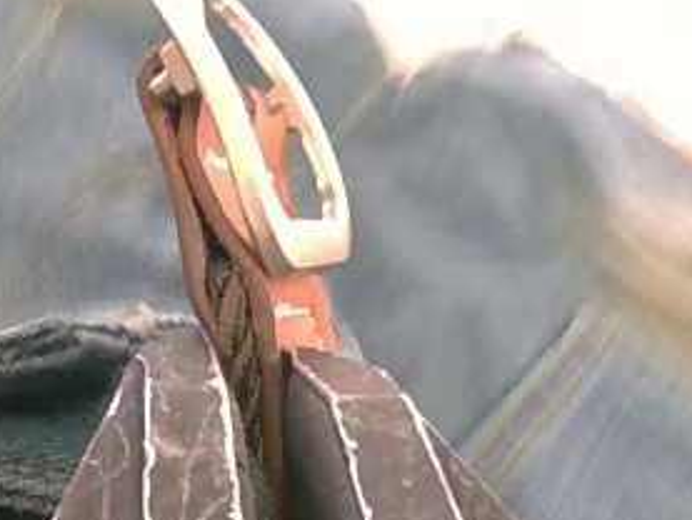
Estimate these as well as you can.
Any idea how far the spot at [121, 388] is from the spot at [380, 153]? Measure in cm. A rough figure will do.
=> Roughly 22cm
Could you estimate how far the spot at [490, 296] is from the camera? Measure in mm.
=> Roughly 262mm
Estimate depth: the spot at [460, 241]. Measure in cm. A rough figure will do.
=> Roughly 27cm
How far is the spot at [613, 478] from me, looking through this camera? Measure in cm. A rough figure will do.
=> Roughly 23cm
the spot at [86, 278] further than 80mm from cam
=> Yes
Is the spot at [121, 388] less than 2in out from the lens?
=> No
